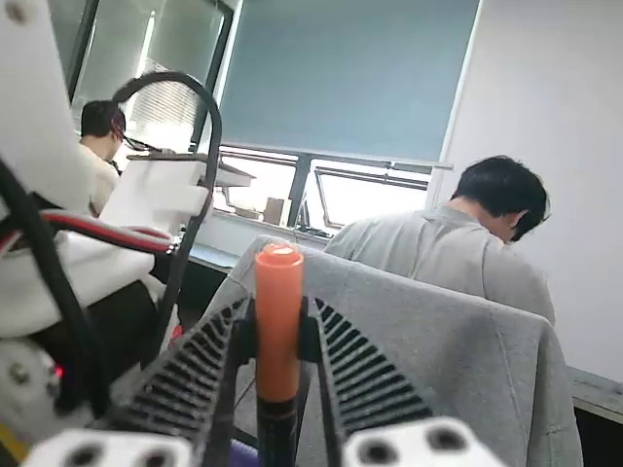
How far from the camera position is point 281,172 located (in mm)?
2470

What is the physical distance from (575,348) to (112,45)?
2.597 m

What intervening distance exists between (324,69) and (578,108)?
4.046 ft

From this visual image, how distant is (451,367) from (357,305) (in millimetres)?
129

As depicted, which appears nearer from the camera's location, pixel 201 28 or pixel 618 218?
pixel 618 218

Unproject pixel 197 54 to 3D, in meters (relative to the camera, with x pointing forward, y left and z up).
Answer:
(2.788, 0.684, 1.094)

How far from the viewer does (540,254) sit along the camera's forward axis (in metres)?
1.695

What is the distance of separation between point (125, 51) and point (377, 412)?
2.775 metres

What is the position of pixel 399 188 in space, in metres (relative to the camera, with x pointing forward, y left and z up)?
(2.084, -0.442, 0.192)

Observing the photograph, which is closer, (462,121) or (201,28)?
(462,121)

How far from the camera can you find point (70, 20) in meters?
2.187

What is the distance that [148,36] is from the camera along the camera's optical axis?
2.526 m

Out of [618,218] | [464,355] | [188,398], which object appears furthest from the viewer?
[618,218]

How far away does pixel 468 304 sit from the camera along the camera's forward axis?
51.6cm

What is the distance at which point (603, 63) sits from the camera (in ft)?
5.420

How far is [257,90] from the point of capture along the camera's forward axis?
2.630m

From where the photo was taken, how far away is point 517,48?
1832 millimetres

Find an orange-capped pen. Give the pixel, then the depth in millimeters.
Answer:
(279, 292), 120 millimeters
